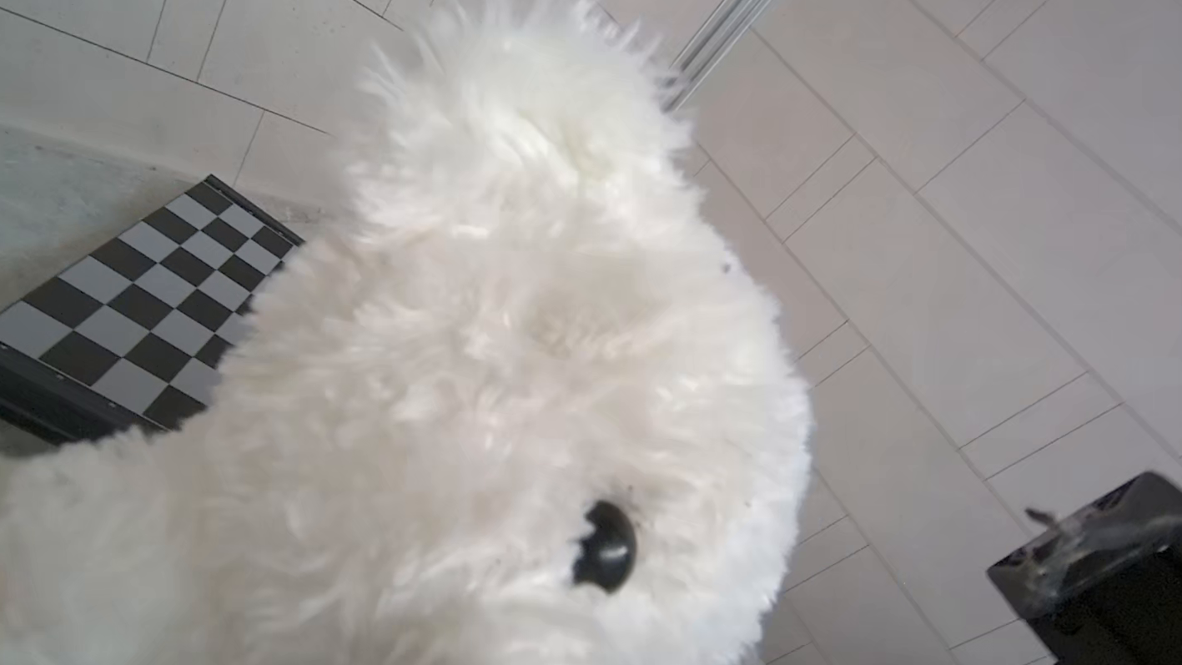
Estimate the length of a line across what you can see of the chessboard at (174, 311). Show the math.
Real size ≈ 24.4 cm
Edges: (8, 420), (294, 234)
Apparent size = √((294 − 8)² + (420 − 234)²) = 341 px
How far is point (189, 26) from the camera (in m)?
0.45
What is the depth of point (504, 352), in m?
0.08
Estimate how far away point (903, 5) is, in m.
0.63
